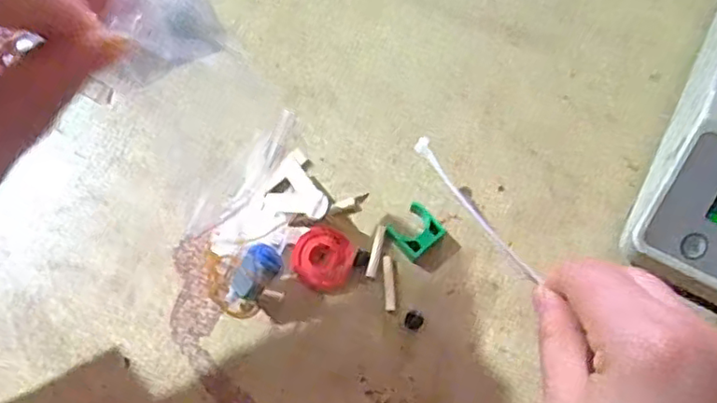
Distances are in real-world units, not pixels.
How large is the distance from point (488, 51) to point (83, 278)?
0.271 m

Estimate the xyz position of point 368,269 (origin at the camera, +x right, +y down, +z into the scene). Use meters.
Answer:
(0.005, 0.037, 0.339)

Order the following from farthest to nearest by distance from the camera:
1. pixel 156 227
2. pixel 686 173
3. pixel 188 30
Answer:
pixel 188 30
pixel 156 227
pixel 686 173

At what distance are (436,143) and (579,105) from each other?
91mm

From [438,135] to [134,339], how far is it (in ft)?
0.668

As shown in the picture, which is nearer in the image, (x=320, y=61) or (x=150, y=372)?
(x=150, y=372)

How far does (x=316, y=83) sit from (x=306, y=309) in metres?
0.137

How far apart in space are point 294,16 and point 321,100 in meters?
0.064

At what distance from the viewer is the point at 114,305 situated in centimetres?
33.3

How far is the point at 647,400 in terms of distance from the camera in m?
0.226

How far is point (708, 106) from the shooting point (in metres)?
0.312

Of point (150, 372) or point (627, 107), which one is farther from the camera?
point (627, 107)

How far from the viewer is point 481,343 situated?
12.93 inches

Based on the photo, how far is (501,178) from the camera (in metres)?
0.362

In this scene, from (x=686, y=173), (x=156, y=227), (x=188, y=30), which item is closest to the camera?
(x=686, y=173)

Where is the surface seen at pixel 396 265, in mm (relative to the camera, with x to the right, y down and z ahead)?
(21, 35, 341)

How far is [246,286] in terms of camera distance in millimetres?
315

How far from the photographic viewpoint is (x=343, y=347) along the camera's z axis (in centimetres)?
32.7

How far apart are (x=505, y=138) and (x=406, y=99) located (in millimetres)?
64

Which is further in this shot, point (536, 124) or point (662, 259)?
point (536, 124)

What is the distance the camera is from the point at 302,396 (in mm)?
319

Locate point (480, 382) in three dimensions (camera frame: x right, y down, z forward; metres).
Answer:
(0.063, 0.093, 0.321)

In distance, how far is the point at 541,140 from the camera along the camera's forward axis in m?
0.370
